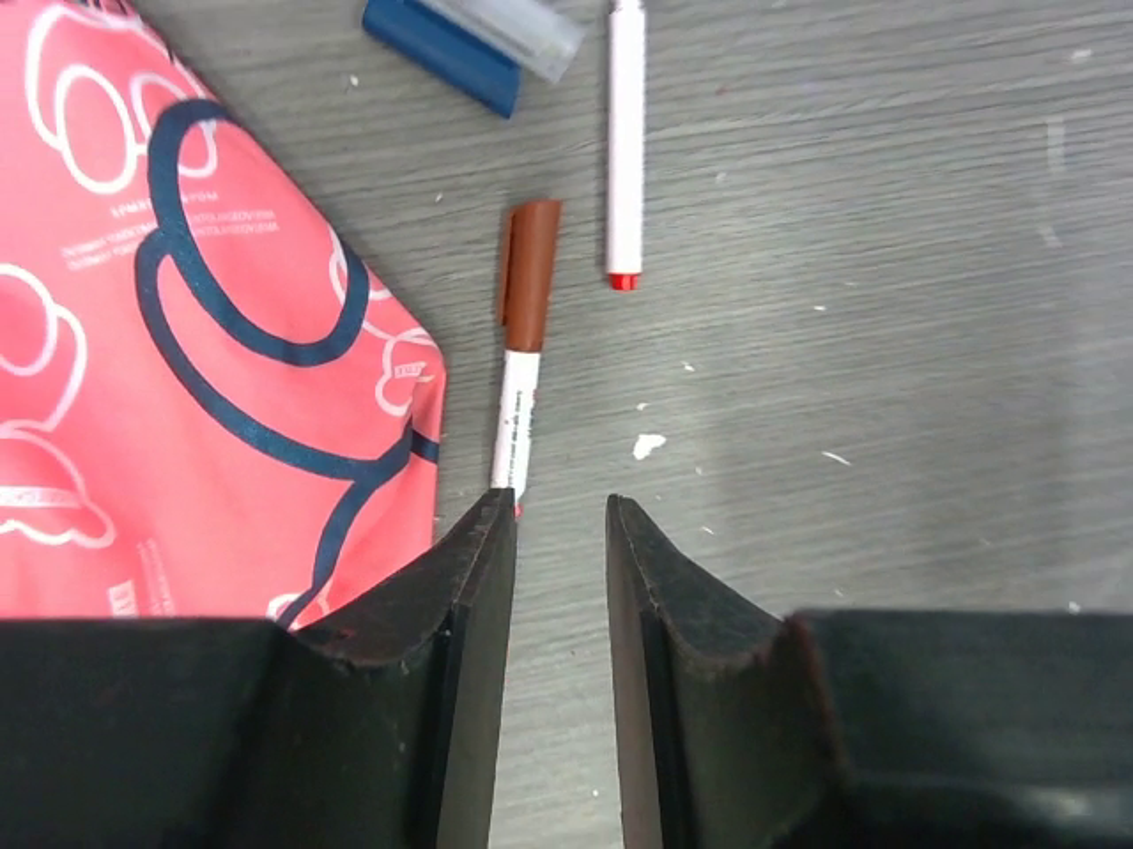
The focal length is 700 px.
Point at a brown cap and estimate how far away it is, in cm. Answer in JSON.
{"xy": [533, 221], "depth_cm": 18.6}
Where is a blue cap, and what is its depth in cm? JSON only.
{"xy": [470, 66], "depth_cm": 17.3}
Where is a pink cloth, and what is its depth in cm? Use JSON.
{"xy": [222, 393], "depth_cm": 16.1}
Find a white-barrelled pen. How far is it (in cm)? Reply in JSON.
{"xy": [620, 221], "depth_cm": 19.0}
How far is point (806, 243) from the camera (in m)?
0.207
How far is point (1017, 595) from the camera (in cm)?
25.6
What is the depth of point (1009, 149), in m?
0.207
